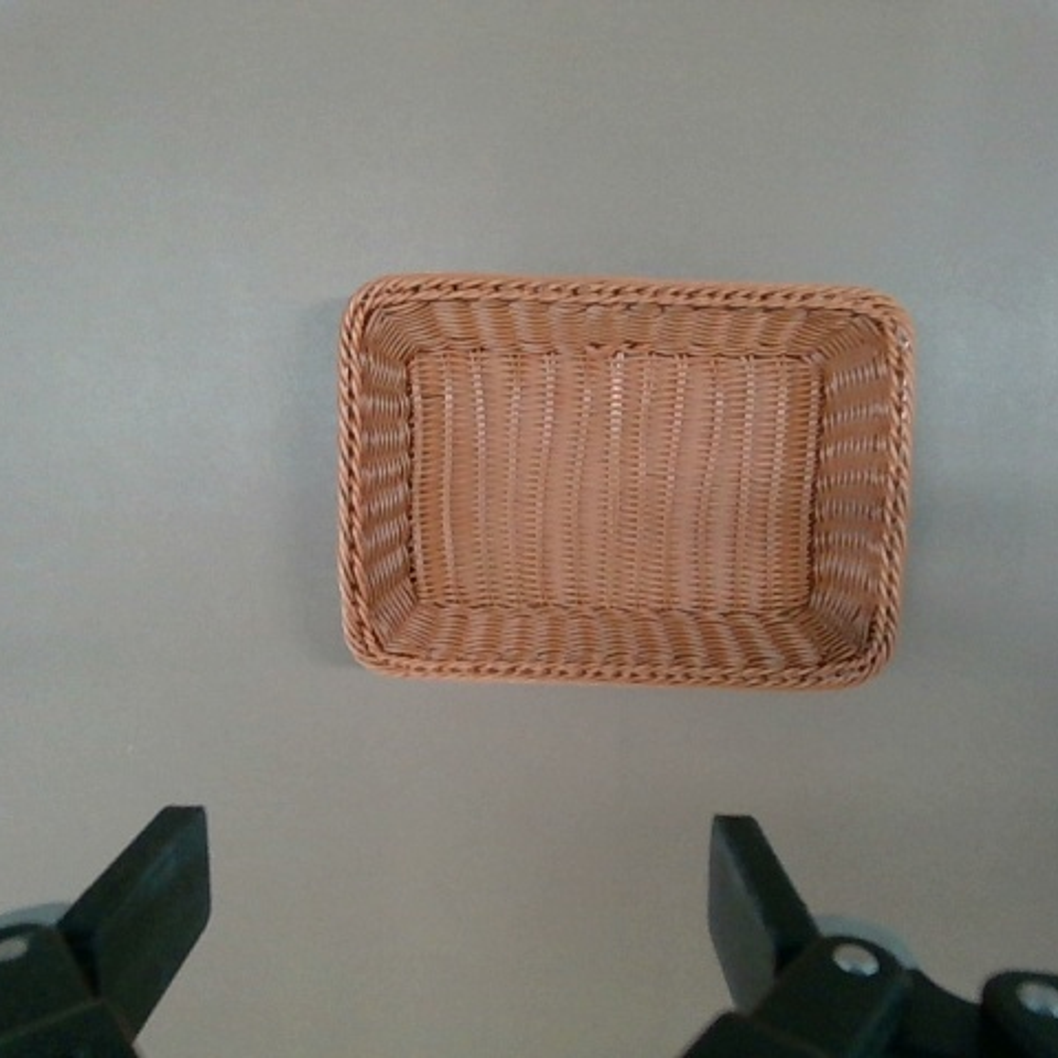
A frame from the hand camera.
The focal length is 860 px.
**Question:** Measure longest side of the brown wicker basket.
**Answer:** 345 millimetres.

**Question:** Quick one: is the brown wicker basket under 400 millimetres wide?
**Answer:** Yes.

